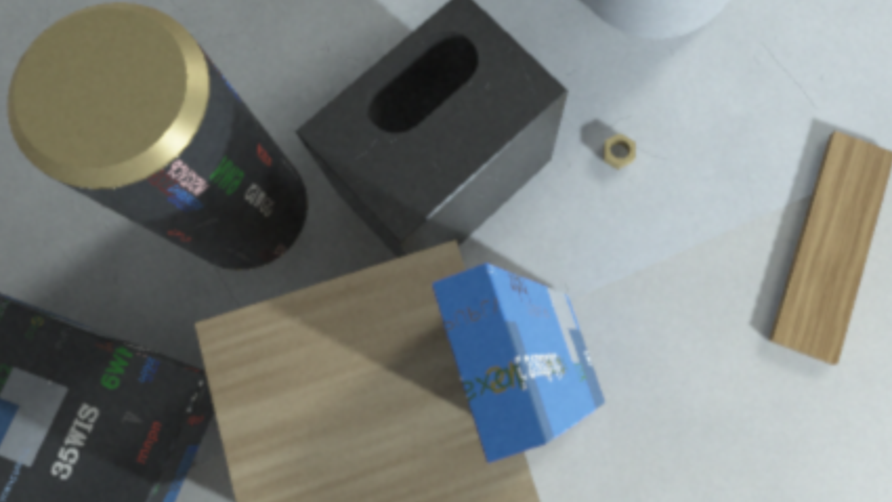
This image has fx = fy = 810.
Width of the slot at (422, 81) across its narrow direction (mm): 21
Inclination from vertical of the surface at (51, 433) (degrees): 90
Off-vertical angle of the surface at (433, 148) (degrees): 90
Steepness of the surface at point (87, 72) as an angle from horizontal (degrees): 0
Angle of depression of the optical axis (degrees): 79
